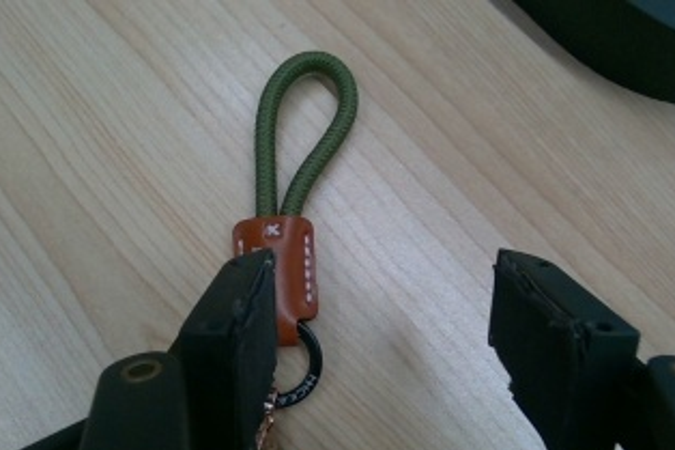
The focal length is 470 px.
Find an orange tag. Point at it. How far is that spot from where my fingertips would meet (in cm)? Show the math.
Where the fingertips would meet: at (382, 294), depth ≈ 11.2 cm
Orange tag: at (280, 231), depth ≈ 14.4 cm
Ahead = object depth - fingertip depth = 14.4 - 11.2 = 3.2 cm
Right of the fingertips ≈ -2.9 cm
Down from the fingertips ≈ -1.7 cm
Distance = sqrt(ahead^2 + right^2 + down^2) = sqrt(3.2^2 + (-2.9)^2 + (-1.7)^2) = 4.6 cm
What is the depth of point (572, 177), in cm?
16.6
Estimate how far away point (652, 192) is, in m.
0.17
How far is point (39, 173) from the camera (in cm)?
15.8
